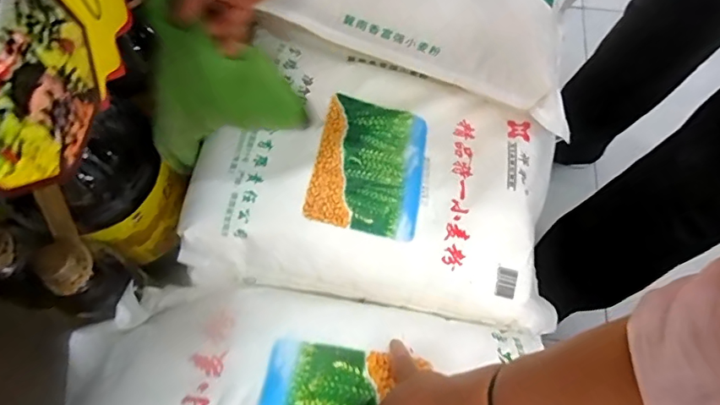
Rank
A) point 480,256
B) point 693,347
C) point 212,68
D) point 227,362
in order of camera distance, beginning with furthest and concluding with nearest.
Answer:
point 480,256
point 227,362
point 212,68
point 693,347

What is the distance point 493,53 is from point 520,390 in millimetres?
338

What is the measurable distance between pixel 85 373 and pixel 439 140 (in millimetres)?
449

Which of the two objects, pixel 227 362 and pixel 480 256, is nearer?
pixel 227 362

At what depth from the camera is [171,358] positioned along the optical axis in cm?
48.4

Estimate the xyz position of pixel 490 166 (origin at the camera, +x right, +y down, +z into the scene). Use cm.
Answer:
(15.2, -4.2, 57.4)

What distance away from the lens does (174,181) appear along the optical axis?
544 mm

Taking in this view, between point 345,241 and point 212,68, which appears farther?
point 345,241

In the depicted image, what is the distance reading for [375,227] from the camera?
20.20 inches

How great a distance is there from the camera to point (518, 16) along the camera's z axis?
51.1cm

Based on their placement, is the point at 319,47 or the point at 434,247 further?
the point at 319,47

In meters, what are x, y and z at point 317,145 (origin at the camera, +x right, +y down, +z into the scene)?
(-0.046, -0.061, 0.532)

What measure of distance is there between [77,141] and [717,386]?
12.49 inches

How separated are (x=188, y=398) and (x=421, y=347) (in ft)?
0.73

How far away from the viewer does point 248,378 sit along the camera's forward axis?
0.47 metres

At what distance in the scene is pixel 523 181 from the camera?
572 mm

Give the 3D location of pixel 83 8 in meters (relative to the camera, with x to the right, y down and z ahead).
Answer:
(-0.143, -0.100, 0.255)

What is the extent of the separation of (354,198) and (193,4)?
0.24m

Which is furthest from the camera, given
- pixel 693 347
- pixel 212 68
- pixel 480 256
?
pixel 480 256

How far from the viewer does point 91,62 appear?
260mm

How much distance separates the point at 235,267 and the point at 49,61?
306mm

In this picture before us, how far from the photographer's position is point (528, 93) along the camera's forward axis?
530mm

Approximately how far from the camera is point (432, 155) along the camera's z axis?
565 millimetres
